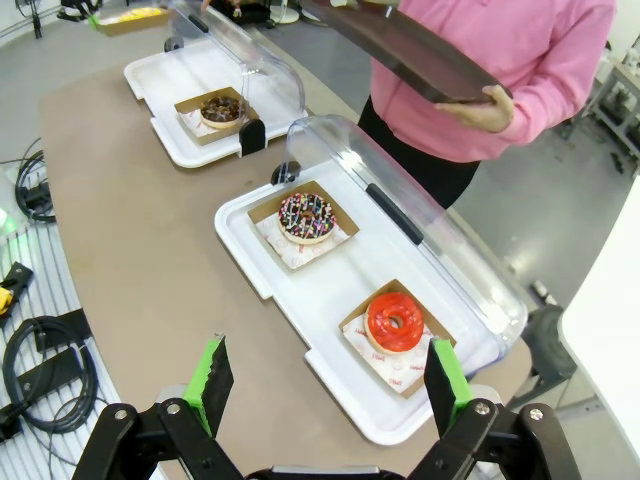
the chocolate donut at (307, 219) grasp width (m): 0.09
distance camera to the box at (394, 285) (m): 0.56
